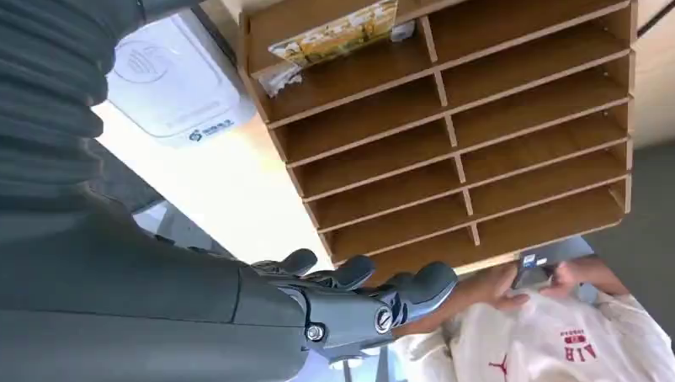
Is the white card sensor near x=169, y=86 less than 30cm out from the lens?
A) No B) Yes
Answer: B) Yes
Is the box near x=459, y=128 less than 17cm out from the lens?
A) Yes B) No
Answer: B) No
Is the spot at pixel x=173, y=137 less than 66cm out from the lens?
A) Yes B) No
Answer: A) Yes
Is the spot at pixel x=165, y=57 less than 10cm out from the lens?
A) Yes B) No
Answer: B) No
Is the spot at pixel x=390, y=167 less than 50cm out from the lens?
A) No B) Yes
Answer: B) Yes
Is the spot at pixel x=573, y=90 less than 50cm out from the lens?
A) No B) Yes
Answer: B) Yes
